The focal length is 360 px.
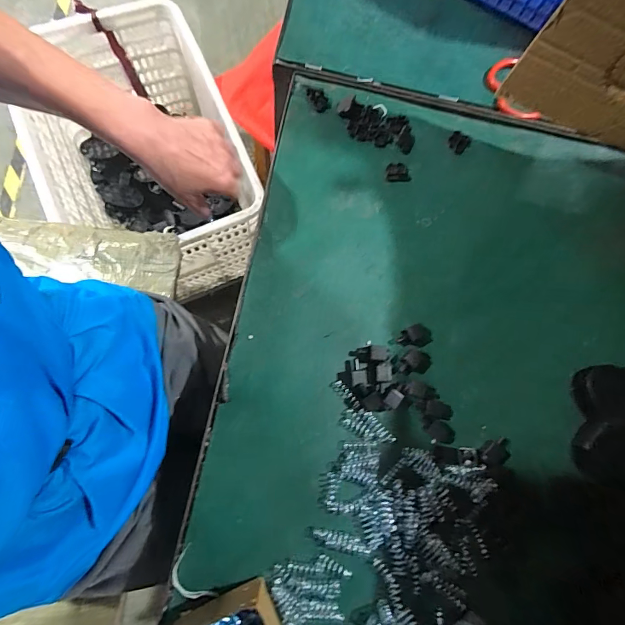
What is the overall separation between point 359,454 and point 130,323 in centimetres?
30.0

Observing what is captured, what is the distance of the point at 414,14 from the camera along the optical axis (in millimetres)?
561

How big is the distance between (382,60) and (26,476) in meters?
0.654

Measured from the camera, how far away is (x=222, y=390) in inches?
16.32

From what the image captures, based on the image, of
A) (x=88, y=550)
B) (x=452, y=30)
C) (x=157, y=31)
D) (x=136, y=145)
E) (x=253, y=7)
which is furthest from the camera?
(x=253, y=7)

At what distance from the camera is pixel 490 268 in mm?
465

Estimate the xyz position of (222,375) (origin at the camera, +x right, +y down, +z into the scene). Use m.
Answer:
(-0.104, 0.073, 0.418)

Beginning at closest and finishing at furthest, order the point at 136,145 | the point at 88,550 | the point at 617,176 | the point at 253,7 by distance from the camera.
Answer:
the point at 136,145, the point at 88,550, the point at 617,176, the point at 253,7

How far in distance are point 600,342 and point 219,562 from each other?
519 mm

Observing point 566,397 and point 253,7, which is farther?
point 253,7

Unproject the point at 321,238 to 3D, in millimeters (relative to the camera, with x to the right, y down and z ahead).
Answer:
(11, -96, 471)

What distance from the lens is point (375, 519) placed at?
39.5 centimetres

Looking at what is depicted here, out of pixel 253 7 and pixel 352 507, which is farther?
pixel 253 7

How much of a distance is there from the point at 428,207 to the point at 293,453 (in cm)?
35.7

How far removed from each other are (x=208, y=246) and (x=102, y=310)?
47.4 centimetres

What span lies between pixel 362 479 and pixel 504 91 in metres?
0.498

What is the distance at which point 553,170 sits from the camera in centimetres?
50.6

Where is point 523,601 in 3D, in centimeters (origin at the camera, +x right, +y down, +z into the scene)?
(21.5, 29.5, 36.9)

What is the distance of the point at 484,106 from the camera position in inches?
20.61

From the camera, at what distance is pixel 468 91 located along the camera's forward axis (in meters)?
0.528

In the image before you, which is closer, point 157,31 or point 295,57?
point 295,57

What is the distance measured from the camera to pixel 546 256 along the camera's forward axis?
47.1 cm

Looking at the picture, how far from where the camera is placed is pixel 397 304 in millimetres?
459
